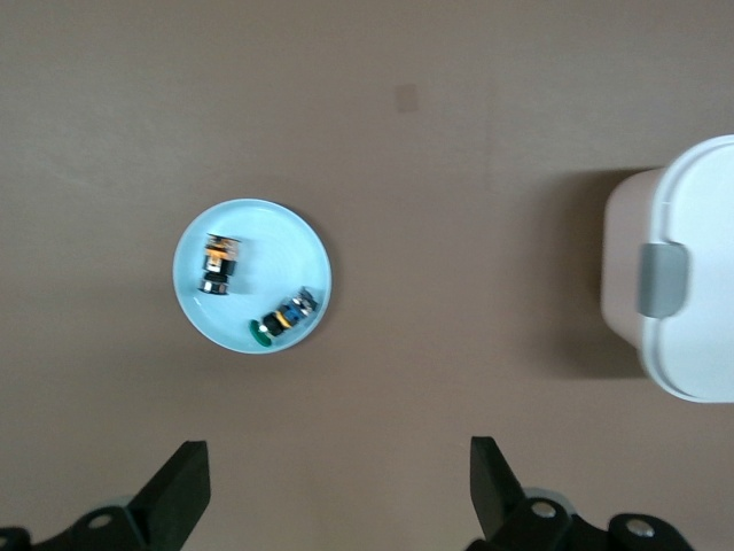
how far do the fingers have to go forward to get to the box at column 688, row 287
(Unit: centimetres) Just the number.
21.9

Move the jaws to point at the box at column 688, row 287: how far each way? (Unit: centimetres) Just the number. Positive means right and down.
28.3, -3.7

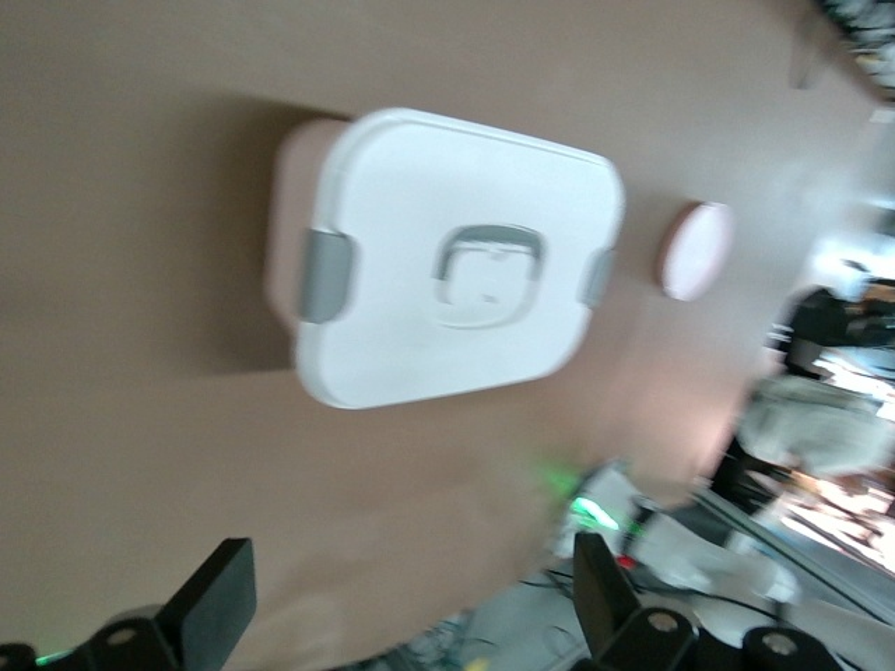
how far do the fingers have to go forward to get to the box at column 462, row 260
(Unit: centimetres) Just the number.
29.8

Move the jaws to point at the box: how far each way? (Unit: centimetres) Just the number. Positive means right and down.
1.8, -10.4

